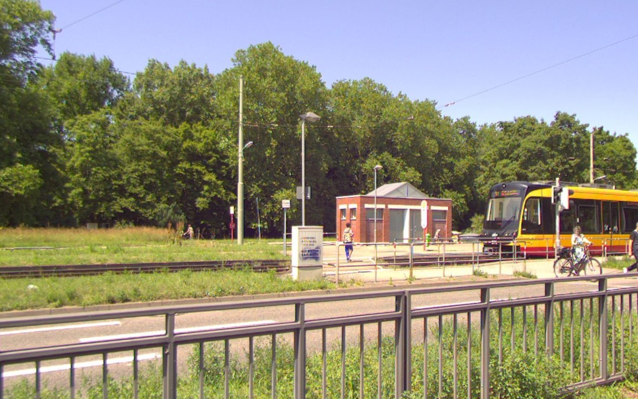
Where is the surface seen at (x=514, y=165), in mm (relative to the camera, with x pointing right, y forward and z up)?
(24221, 62461, 4041)

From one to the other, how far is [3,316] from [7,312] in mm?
93

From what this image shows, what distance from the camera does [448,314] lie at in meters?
8.58

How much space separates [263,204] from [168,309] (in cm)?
4592

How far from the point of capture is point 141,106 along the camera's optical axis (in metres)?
59.6

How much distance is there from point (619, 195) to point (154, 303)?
23.9m

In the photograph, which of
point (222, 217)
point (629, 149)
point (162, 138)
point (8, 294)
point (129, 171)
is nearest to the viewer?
point (8, 294)

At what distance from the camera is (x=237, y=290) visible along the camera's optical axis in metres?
11.2

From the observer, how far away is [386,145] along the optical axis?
2876 inches

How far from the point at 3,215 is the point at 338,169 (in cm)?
4234

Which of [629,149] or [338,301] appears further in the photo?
[629,149]

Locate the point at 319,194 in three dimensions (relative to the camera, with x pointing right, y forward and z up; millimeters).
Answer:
(79, 71439, 658)

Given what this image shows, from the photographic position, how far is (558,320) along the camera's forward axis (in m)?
6.23

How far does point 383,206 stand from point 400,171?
3484 cm

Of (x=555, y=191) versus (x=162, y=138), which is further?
(x=162, y=138)

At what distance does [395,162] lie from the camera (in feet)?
229

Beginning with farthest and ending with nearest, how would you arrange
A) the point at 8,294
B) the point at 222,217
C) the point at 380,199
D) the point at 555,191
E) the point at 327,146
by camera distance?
the point at 327,146, the point at 222,217, the point at 380,199, the point at 555,191, the point at 8,294

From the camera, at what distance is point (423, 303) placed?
9821 mm

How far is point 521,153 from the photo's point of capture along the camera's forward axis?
62.0 metres

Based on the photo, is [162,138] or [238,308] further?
[162,138]

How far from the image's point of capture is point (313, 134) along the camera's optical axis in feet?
197

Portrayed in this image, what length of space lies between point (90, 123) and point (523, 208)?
4953 centimetres

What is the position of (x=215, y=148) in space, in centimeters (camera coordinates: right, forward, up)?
(-1113, 5420, 519)
